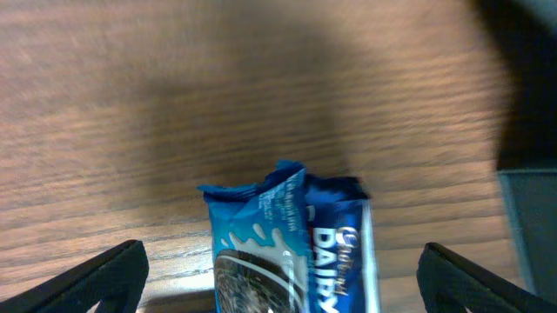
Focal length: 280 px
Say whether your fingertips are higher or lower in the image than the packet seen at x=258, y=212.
lower
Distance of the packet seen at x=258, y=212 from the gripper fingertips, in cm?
2.1
